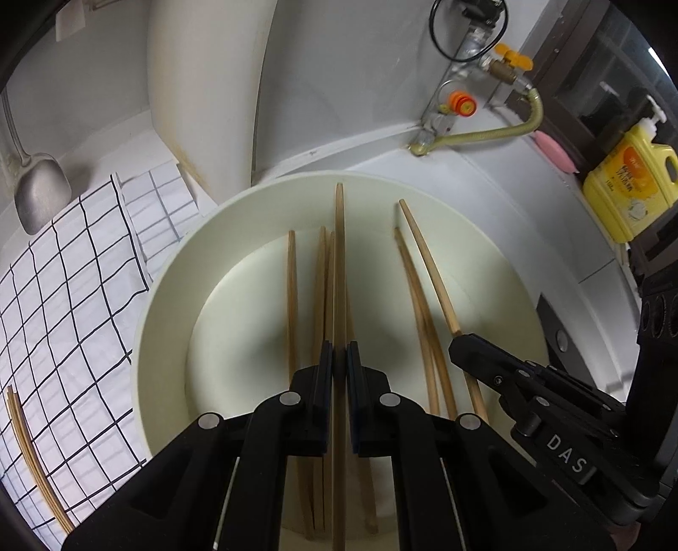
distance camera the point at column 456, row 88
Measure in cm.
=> 24.1 cm
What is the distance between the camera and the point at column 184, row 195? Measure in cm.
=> 22.9 cm
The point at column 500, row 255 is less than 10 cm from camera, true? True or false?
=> false
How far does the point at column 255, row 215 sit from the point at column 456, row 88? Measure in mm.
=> 301 mm
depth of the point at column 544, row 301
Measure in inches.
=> 12.6 in
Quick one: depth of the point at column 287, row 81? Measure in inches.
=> 6.0 in
